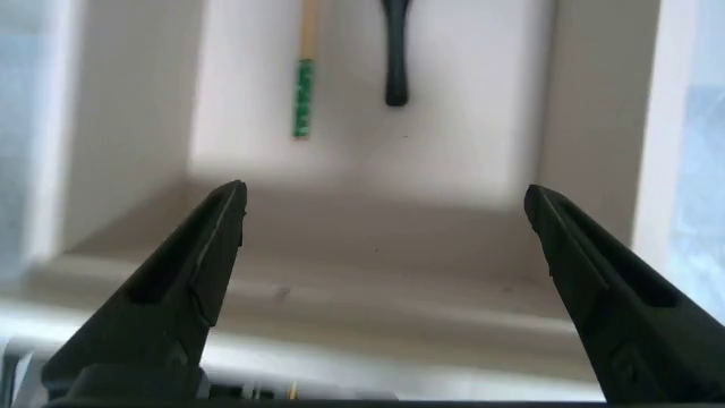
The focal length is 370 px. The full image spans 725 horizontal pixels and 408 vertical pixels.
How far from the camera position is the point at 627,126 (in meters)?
0.214

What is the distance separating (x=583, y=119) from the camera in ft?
0.874

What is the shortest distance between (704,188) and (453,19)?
68.5cm

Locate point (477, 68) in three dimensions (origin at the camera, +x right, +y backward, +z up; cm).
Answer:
(10.7, -33.7, 12.3)

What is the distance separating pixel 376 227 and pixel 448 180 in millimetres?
80

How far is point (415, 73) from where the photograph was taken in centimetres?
34.1

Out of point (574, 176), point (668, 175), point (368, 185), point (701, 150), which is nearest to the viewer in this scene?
point (668, 175)

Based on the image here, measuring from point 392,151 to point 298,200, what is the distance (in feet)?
0.332

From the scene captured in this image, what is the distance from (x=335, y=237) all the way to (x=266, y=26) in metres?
0.211

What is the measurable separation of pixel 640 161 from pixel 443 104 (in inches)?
6.92

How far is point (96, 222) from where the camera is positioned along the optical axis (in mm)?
251

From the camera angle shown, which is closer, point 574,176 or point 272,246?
point 574,176

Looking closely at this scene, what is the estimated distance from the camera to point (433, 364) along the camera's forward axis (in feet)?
0.604

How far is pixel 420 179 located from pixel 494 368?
0.655ft

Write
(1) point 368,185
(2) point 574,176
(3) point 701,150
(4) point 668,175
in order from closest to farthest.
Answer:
1. (4) point 668,175
2. (2) point 574,176
3. (1) point 368,185
4. (3) point 701,150

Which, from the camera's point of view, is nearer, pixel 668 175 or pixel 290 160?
pixel 668 175

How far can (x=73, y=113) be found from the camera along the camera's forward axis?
0.221 metres

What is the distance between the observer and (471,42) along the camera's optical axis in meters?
0.335

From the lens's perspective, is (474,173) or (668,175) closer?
(668,175)

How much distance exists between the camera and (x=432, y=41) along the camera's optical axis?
1.107 ft

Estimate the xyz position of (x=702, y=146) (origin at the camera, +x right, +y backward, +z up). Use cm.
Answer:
(65.4, -70.0, 10.9)

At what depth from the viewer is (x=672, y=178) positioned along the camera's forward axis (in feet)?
0.633

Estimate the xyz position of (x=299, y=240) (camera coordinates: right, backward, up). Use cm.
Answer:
(-5.8, -35.9, -3.6)
